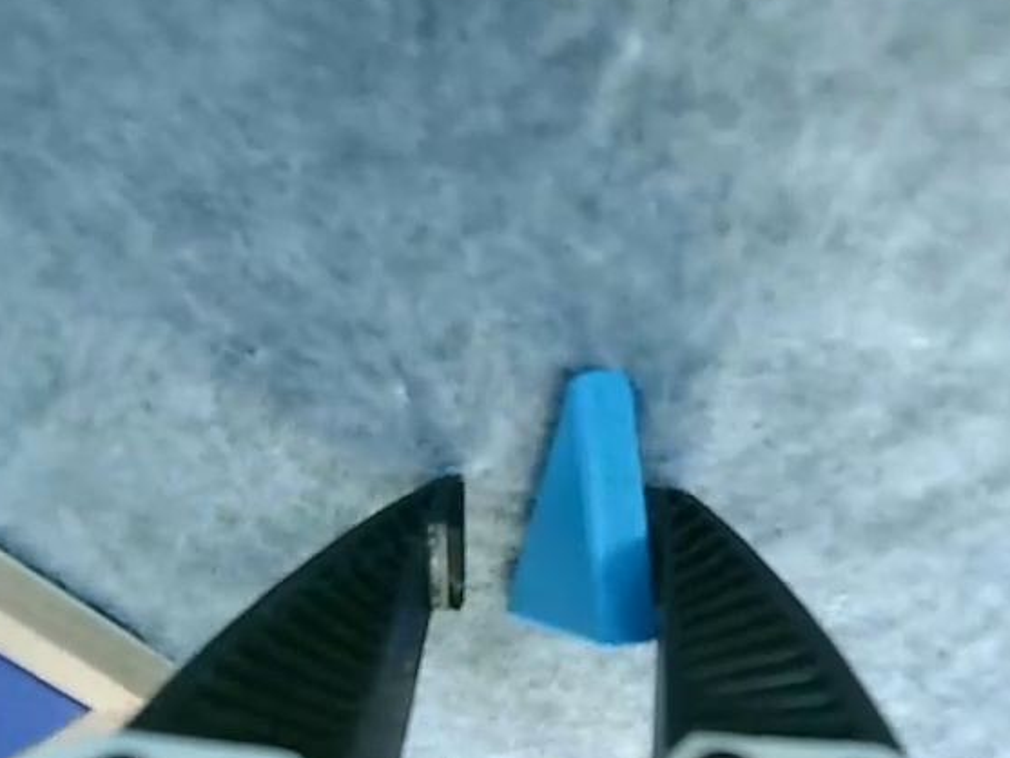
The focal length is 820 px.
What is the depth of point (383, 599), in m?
0.097
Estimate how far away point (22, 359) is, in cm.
11.4
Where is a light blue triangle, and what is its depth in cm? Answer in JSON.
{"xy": [582, 584], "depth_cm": 10.3}
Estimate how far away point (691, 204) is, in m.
0.095
